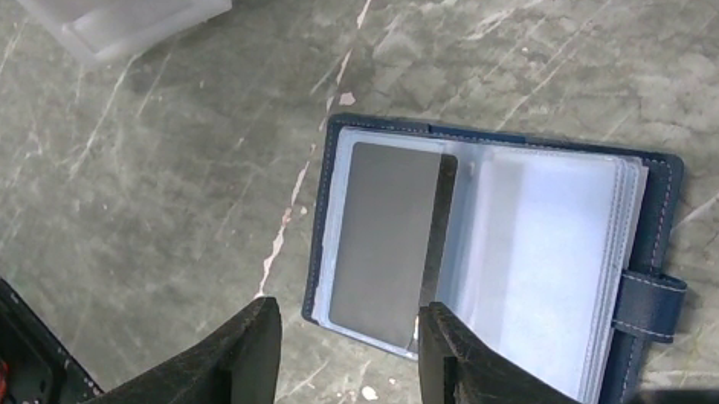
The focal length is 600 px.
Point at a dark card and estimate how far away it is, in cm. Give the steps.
Position in the image: (388, 243)
Endpoints: (375, 336), (406, 148)
Size in the image = √((406 - 375)² + (336 - 148)²) = 191 px
True size ≈ 8.4 cm
Distance from the camera = focal length · true size / size in the image = 600 · 8.4 / 191 = 26.4 cm
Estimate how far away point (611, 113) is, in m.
0.223
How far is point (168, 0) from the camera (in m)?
0.300
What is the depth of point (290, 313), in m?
0.314
